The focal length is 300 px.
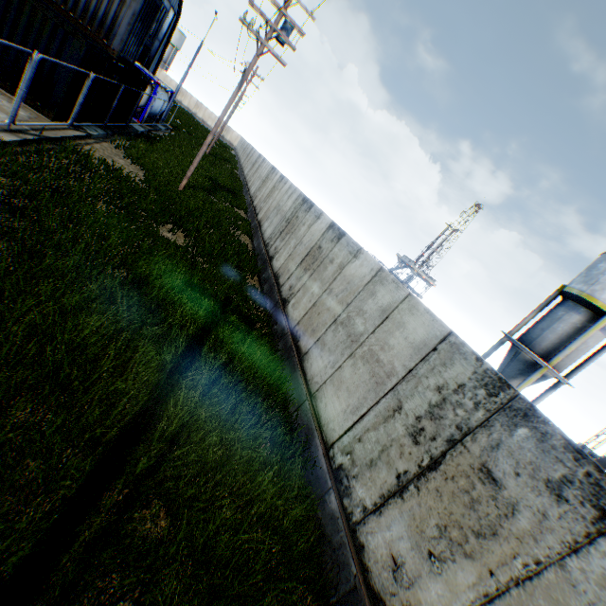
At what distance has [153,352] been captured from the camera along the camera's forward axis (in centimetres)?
500

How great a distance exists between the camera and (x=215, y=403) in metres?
5.32

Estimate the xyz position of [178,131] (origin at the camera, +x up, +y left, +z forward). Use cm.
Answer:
(1852, 1342, 3266)

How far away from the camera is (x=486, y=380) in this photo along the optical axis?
12.5ft

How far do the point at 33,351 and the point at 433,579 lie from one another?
5.32m

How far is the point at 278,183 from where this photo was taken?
18.2 metres

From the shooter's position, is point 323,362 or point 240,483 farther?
point 323,362

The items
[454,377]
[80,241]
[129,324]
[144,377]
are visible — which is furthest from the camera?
[80,241]

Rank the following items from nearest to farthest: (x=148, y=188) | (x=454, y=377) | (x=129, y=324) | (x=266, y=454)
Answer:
(x=454, y=377)
(x=266, y=454)
(x=129, y=324)
(x=148, y=188)

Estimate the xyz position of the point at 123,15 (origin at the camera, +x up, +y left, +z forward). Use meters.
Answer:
(11.24, 7.02, 11.85)

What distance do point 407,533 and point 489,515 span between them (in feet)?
3.40

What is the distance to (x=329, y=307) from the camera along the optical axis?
7.45m

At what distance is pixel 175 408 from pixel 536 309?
2412 cm

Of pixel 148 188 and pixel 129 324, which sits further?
pixel 148 188

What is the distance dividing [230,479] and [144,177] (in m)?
13.6

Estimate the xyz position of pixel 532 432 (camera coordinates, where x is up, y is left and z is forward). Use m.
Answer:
(-1.37, -2.43, 3.21)

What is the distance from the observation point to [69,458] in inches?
127

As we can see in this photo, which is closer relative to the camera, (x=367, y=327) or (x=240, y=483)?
(x=240, y=483)

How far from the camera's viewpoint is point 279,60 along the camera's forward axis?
12.9 m

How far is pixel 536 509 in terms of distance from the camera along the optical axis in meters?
2.91

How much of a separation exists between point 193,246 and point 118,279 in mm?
4967

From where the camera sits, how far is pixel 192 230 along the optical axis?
11094 mm

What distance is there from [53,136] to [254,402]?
1120 cm
